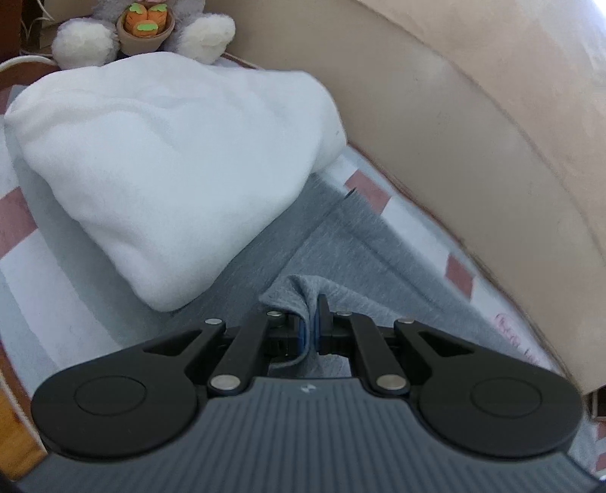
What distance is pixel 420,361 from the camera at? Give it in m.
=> Approximately 0.073 metres.
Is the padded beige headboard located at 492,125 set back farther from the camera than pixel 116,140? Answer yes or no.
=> yes
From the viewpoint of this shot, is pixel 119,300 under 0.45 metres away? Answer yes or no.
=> yes
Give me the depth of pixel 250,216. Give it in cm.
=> Roughly 22.2 centimetres from the viewpoint.
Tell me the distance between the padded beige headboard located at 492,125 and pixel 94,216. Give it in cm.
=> I'd say 45.8 centimetres.
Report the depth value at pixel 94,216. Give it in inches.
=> Maybe 6.1 inches.
